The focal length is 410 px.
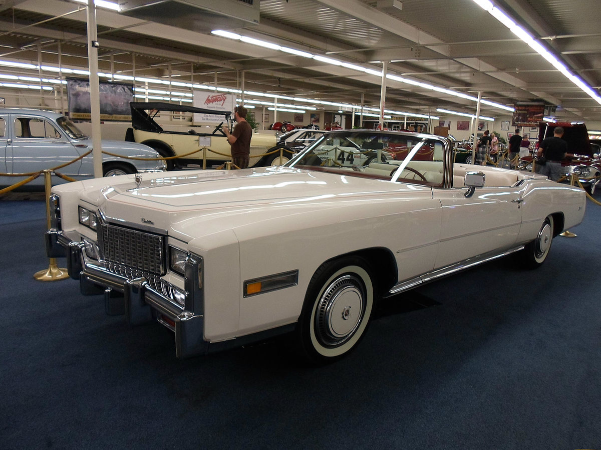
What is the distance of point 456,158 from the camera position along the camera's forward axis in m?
18.5

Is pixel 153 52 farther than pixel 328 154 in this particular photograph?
Yes

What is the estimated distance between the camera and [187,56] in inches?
596

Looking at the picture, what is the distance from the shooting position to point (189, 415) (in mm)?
2084

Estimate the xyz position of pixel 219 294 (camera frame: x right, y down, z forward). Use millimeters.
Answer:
(-351, 303, 1797)

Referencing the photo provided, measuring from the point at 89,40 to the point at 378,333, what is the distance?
17.1ft

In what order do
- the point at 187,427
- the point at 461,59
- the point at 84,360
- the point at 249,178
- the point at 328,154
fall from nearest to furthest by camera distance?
the point at 187,427 → the point at 84,360 → the point at 249,178 → the point at 328,154 → the point at 461,59

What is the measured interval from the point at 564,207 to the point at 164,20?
580cm

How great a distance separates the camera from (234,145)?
7.63 m

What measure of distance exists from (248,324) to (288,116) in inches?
1787

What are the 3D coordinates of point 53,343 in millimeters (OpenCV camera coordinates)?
(-1615, 777, 2705)

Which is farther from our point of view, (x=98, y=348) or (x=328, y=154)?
(x=328, y=154)

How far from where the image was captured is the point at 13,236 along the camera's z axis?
5117 millimetres

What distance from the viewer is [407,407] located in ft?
7.29

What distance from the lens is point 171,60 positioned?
16047 mm

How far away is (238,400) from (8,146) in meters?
7.02

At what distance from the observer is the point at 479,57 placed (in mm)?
12125

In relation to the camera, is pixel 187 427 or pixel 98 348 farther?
pixel 98 348

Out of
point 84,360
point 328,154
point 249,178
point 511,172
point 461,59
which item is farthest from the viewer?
point 461,59

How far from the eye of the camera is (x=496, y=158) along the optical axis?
19828 mm

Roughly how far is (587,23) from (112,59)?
14.1 metres

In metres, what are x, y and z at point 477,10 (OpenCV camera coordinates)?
(3.82, -4.64, 8.95)

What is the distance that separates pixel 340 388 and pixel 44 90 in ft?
96.7
